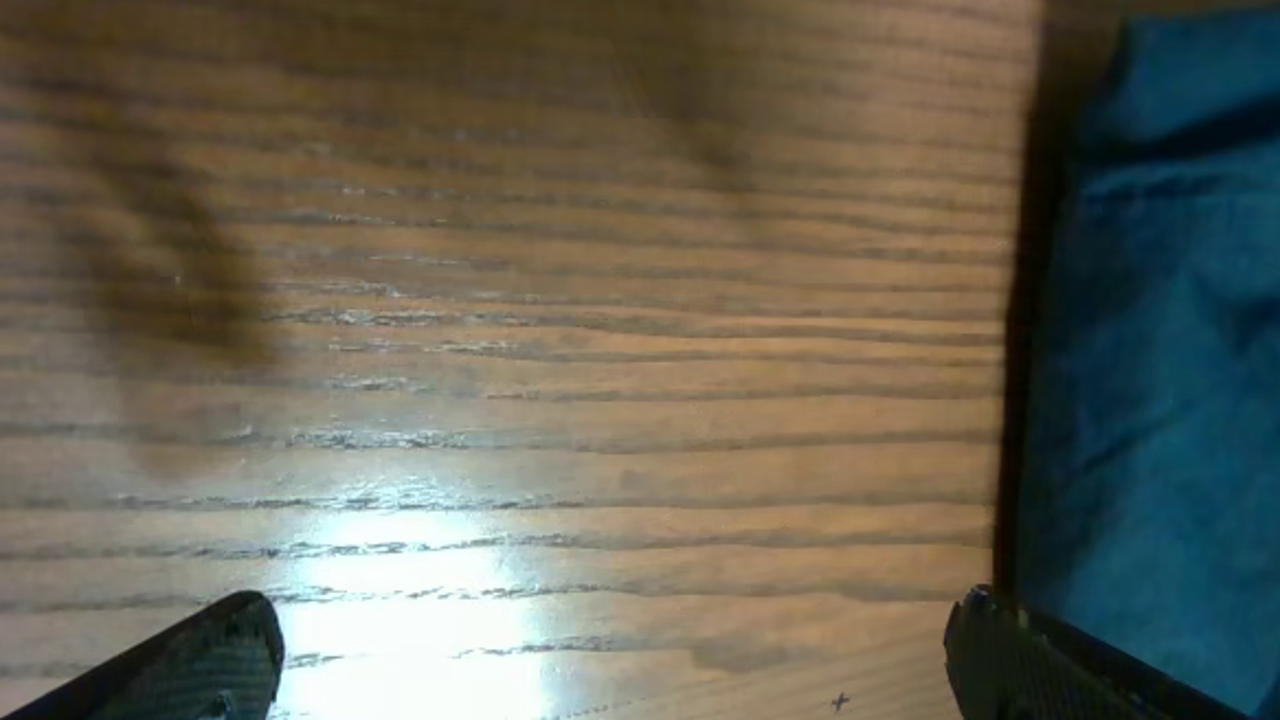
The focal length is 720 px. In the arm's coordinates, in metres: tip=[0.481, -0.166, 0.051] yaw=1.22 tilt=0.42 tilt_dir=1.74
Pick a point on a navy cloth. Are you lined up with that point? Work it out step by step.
Navy cloth: pixel (1204, 117)
Where the gripper would land: (511, 472)
Offset right in the picture ≈ 0.153 m
Offset up in the picture ≈ 0.074 m
Picture right, in the arm's axes = (cos(yaw), sin(yaw)) = (cos(1.22), sin(1.22)) = (0.344, 0.939)
Picture up, in the arm's axes = (-sin(yaw), cos(yaw)) = (-0.939, 0.344)
Move = offset right × picture right + offset up × picture up = 0.153 × (0.344, 0.939) + 0.074 × (-0.939, 0.344) = (-0.017, 0.169) m
New position = tip + move = (0.481, -0.166) + (-0.017, 0.169) = (0.464, 0.003) m
Distance to move = √((-0.017)² + 0.169²) = 0.170 m
Lined up (within 0.02 m)? 0.170 ≥ 0.02, so no
